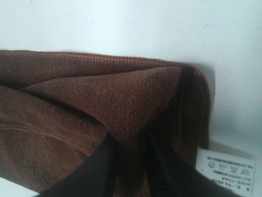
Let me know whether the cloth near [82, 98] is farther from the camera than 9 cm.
yes

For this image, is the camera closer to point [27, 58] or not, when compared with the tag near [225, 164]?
no

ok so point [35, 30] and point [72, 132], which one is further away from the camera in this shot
point [35, 30]

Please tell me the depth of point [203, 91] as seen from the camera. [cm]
12.3 cm

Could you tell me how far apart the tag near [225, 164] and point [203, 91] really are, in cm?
5.1 cm

